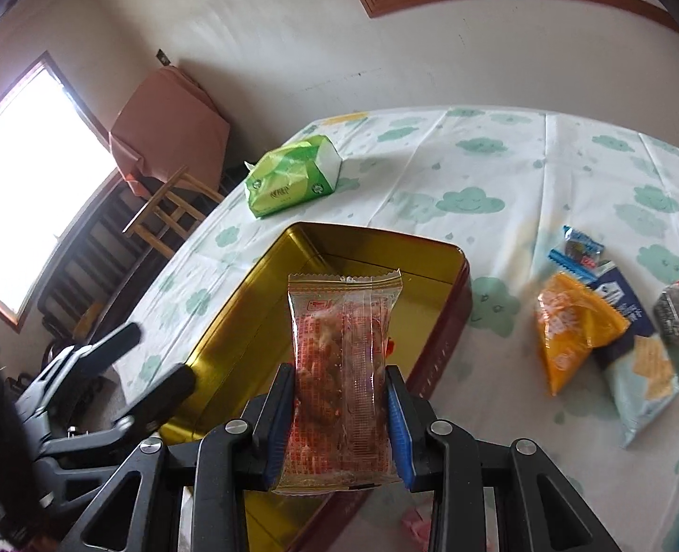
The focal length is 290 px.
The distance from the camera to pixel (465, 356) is 18cm.
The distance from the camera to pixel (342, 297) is 14cm.
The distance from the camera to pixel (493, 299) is 19cm.
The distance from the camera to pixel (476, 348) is 18cm.
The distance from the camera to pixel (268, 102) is 160cm.
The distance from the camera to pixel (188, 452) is 7cm.
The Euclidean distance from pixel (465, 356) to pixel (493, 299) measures 5cm.
